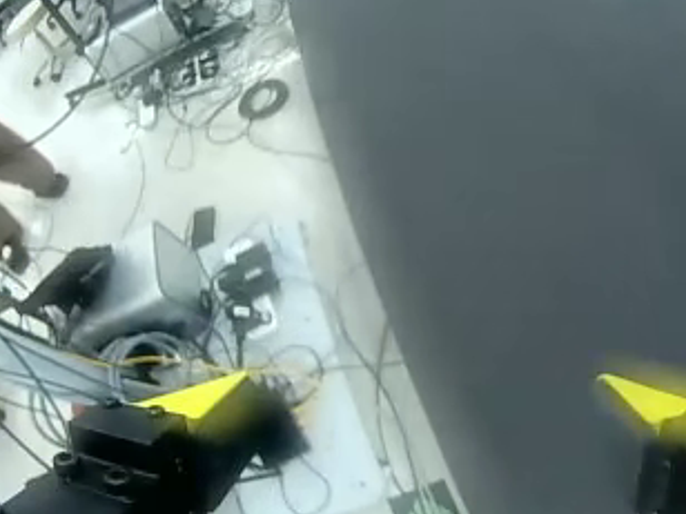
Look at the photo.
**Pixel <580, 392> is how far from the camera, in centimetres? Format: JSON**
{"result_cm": 33.5}

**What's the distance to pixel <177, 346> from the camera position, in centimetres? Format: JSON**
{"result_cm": 115.0}

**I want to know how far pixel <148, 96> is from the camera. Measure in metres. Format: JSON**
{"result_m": 1.874}

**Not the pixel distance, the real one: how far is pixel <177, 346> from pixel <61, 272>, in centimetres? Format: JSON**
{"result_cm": 34.8}

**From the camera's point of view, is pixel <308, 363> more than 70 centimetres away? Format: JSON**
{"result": true}

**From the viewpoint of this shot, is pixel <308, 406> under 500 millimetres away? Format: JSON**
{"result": false}

